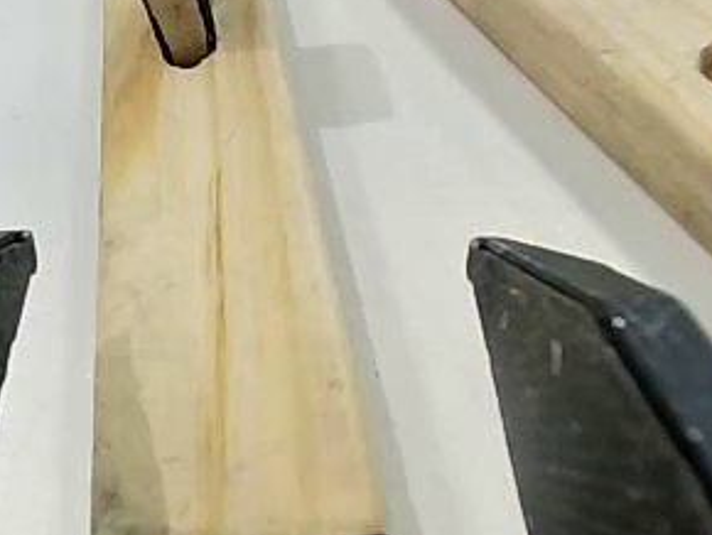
Q1. Estimate how far from the lens the point at x=597, y=67 is. In meters, please.
A1. ~0.141 metres

Q2. Estimate how far from the lens the point at x=317, y=246 is. In meters, please.
A2. ~0.111 metres

Q3. Estimate how far from the lens the point at x=462, y=141 is. In meters, please.
A3. ~0.153 metres

Q4. Estimate how far from the lens the point at x=119, y=251 is. In meters, please.
A4. ~0.111 metres

Q5. Estimate how far from the lens the point at x=320, y=300 is. In meters, please.
A5. ~0.105 metres

